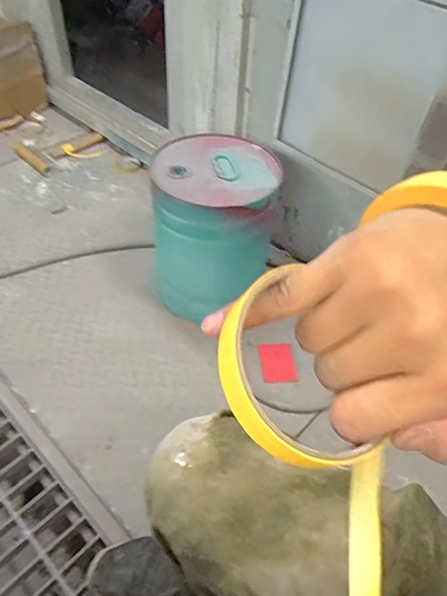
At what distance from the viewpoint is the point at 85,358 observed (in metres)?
0.946

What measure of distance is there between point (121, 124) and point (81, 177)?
0.230 m

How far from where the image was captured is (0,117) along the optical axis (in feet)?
5.029

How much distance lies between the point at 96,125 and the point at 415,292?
5.113ft

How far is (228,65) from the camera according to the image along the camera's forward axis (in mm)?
1009

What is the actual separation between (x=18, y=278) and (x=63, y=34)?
863 mm

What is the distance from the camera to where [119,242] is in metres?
1.213

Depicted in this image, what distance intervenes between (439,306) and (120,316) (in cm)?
91.5

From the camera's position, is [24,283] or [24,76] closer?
[24,283]

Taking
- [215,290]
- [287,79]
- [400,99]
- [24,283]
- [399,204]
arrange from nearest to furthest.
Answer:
[399,204], [400,99], [287,79], [215,290], [24,283]

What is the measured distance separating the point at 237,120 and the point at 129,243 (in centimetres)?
42.5

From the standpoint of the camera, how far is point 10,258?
44.64 inches

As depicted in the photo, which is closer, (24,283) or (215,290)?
(215,290)

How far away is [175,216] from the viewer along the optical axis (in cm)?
84.0

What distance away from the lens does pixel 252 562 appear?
304mm

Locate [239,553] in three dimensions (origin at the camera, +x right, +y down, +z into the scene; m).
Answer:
(0.011, 0.176, 0.303)

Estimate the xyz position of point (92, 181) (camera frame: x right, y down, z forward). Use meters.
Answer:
(-0.405, -0.361, 1.364)

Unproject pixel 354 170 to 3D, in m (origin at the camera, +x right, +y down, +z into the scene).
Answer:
(0.248, -0.241, 0.832)

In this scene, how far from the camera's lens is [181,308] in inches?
39.39

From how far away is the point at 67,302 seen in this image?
1.036m

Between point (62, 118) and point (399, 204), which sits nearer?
point (399, 204)

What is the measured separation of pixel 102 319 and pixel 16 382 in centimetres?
22.1

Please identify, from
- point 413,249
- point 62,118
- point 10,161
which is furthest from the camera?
point 62,118
